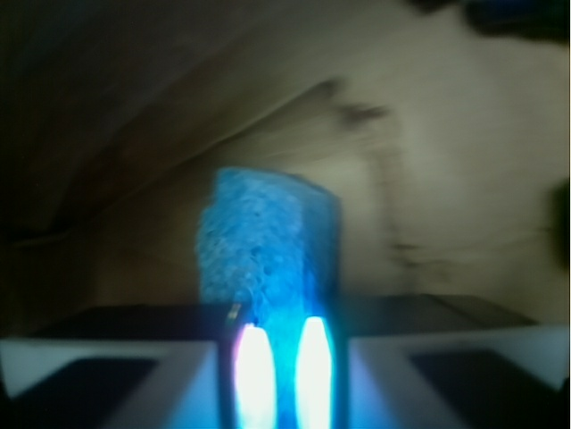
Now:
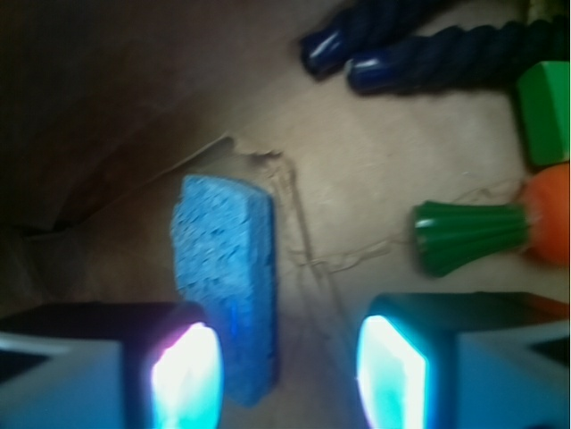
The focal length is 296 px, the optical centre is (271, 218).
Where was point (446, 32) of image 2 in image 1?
out of view
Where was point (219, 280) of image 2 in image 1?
moved
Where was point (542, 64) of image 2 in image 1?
out of view
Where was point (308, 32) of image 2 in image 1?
out of view
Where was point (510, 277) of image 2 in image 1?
out of view
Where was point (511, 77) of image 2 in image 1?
out of view
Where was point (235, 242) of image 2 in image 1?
moved
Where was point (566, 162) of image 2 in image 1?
out of view
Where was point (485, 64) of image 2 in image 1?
out of view
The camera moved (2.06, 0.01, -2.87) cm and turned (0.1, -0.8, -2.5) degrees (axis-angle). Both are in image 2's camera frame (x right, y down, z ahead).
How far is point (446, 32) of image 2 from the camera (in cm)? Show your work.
Same point in image 1: out of view, so can't triangulate
Estimated depth ~ 8.5 cm
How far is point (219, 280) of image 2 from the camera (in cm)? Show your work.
Same point in image 1: it moved, so can't triangulate
Estimated depth ~ 8.6 cm
